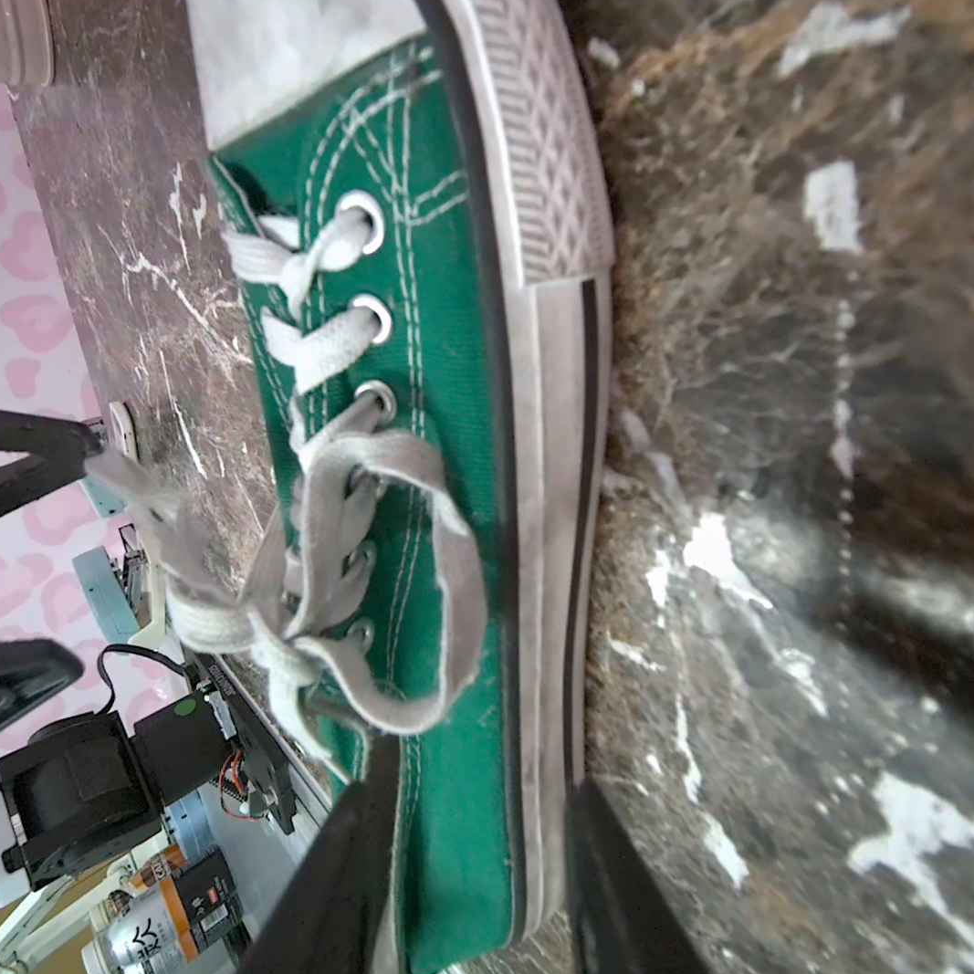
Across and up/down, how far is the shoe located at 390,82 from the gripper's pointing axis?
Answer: Left by 1 cm; up by 9 cm
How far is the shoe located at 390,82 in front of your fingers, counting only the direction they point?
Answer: Around 5 cm
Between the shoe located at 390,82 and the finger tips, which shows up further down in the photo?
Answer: The finger tips
